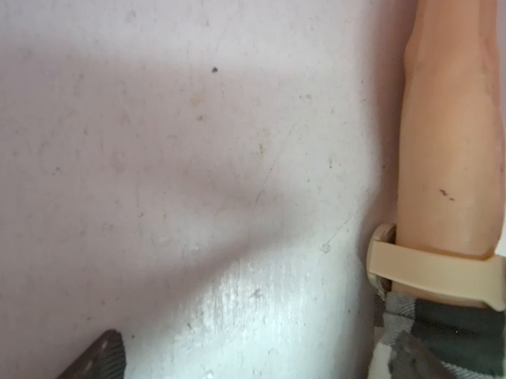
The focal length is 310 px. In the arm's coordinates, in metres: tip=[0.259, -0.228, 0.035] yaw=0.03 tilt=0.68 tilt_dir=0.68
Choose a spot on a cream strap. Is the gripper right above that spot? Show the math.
Cream strap: pixel (431, 270)
Where the gripper would land: (217, 317)
Offset right in the image ≈ 0.081 m
Offset up in the image ≈ 0.011 m
Image right, in the arm's axes = (cos(yaw), sin(yaw)) = (cos(0.03), sin(0.03)) = (1.000, 0.030)
Image up, in the arm's axes = (-sin(yaw), cos(yaw)) = (-0.030, 1.000)
Move = offset right · image right + offset up · image up = 0.081 · (1.000, 0.030) + 0.011 · (-0.030, 1.000) = (0.081, 0.013) m
Goal = tip + move = (0.259, -0.228) + (0.081, 0.013) = (0.340, -0.215) m
Length of the move = √(0.081² + 0.013²) = 0.082 m
Lined up (within 0.02 m)? 0.082 ≥ 0.02, so no
